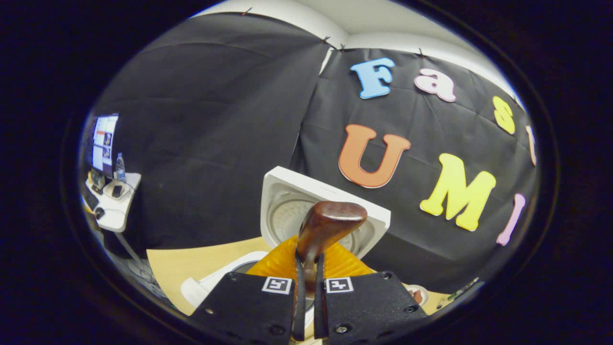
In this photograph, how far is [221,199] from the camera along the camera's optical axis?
0.84 metres

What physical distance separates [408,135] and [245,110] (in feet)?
2.85

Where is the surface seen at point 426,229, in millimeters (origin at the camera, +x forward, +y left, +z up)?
(504, -540, -275)

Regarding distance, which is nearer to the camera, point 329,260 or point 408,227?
point 329,260

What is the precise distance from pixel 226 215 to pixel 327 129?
85.5 cm

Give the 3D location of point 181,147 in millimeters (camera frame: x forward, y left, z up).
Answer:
(703, 783, 200)

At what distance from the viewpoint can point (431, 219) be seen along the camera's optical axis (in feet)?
1.64

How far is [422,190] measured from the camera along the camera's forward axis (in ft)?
1.81

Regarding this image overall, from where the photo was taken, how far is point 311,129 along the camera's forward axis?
0.81 m

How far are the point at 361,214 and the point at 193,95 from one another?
3.635ft

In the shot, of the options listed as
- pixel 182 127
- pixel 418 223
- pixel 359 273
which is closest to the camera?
pixel 359 273

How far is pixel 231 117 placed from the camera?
2.533 feet

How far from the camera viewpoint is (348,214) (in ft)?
0.24

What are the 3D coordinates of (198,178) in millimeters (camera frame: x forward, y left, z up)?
(838, 724, -24)

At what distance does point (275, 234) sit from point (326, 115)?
28.60 inches

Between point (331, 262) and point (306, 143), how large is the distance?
30.82 inches

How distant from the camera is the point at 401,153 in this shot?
2.021 ft

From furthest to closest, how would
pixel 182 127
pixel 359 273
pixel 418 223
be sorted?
pixel 182 127 > pixel 418 223 > pixel 359 273

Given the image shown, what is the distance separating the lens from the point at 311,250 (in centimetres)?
9.1

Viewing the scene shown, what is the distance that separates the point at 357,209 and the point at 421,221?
69.7cm

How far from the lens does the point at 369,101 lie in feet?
2.22

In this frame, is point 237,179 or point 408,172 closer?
point 408,172

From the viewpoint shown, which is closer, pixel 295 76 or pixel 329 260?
pixel 329 260
